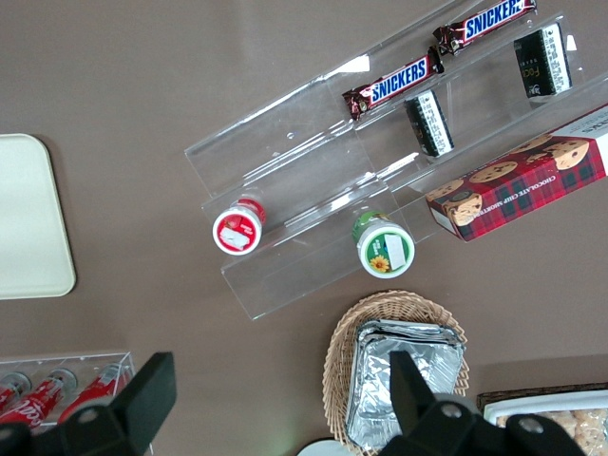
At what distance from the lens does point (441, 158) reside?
0.48 metres

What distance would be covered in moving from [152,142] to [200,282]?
0.23 meters

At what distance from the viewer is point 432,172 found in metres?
0.57

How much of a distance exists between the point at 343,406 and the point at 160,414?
0.56 m

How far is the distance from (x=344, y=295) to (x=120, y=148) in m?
0.42

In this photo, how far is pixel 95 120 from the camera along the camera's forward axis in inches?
21.84

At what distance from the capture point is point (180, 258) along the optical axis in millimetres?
609

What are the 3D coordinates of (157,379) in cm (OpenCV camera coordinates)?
(-5.0, 5.0, 12.4)

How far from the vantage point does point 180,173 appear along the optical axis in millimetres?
574

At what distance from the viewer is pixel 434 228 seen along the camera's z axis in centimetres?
53.1

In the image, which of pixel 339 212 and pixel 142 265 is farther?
pixel 142 265

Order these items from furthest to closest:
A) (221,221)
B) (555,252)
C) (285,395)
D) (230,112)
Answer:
(285,395) → (555,252) → (230,112) → (221,221)

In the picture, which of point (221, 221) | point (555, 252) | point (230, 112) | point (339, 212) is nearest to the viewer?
point (221, 221)

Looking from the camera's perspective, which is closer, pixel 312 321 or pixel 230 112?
pixel 230 112

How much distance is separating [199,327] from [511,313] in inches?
20.72

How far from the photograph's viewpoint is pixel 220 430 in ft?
2.25

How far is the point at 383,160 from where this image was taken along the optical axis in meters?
0.57

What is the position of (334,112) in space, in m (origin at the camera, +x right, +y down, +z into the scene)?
(0.037, -0.165, 0.550)

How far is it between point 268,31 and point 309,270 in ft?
1.11

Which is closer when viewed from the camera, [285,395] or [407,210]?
[407,210]

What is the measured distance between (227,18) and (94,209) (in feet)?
1.14

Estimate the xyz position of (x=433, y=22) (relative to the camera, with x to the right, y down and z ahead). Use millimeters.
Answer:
(171, -281, 525)

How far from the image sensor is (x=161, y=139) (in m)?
0.56
